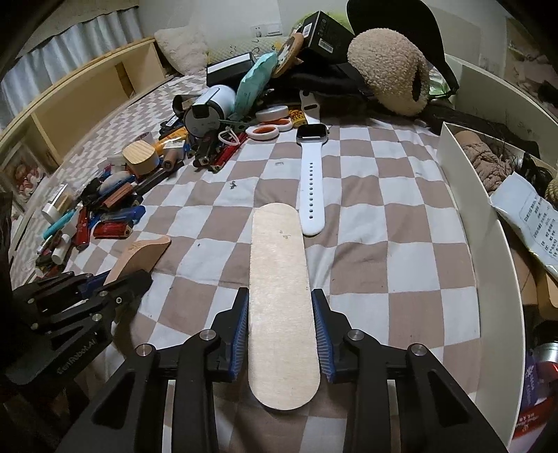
From the viewpoint of this shot, is the point at (218, 117) under 37 centimeters away? Yes or no? Answer: yes
How much distance separates the camera from the white smartwatch at pixel (312, 174)? It may not be in the frame, in which case answer "NOT_FOUND". Answer: 19.5 centimeters.
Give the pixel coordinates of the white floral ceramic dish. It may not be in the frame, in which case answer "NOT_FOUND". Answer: NOT_FOUND
I want to know how far the point at (229, 225) is from the camera. Answer: Estimated at 17.4 centimeters.
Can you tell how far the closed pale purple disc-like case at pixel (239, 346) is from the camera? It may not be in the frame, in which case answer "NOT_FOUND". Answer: NOT_FOUND
